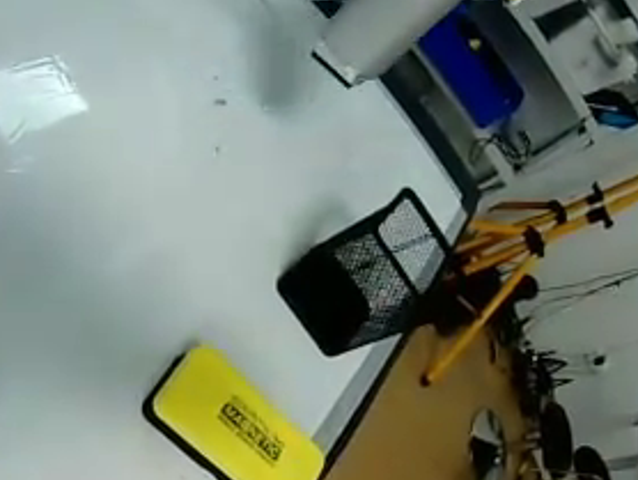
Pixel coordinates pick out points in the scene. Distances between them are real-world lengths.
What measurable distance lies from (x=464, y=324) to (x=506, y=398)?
523 millimetres

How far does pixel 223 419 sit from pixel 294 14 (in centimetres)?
52.1

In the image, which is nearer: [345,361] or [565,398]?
[345,361]

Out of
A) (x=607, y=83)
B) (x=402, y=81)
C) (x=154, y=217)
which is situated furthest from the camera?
(x=607, y=83)

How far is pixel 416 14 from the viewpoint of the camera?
27.6 centimetres

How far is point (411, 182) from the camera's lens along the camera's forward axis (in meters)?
0.58

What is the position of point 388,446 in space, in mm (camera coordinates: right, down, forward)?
(253, 679, 1515)

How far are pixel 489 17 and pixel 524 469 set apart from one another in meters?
2.17

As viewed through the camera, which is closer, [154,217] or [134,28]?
[154,217]

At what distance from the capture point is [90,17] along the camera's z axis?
34.7 centimetres

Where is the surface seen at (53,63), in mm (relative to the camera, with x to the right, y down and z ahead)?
(-182, -141, 301)

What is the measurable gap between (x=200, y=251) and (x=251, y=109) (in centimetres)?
16.8

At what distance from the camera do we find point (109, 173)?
29.3 cm

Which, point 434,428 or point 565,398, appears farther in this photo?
point 565,398

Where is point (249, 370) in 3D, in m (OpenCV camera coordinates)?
(-0.045, 0.084, 0.300)

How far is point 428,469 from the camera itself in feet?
5.28

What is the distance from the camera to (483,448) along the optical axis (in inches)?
75.09

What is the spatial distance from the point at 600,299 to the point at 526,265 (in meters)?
1.01

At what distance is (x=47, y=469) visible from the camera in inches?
7.39

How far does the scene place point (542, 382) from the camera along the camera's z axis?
102.57 inches

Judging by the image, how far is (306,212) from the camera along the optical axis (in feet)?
1.35

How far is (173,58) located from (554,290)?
2.55 meters

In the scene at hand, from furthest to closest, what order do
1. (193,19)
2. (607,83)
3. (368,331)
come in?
(607,83) → (193,19) → (368,331)
